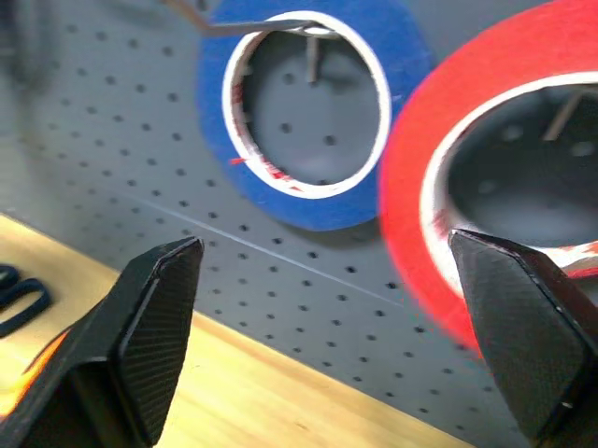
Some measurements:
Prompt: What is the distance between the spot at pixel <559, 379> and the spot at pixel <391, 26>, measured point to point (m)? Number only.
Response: 0.120

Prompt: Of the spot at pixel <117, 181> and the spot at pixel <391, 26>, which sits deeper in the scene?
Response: spot at pixel <117, 181>

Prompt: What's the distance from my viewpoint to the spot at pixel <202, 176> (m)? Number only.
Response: 0.234

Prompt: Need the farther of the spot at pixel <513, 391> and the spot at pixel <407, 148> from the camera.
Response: spot at pixel <407, 148>

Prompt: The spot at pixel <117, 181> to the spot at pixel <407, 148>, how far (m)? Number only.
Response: 0.231

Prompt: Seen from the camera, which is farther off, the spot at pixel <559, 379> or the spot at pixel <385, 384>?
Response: spot at pixel <385, 384>

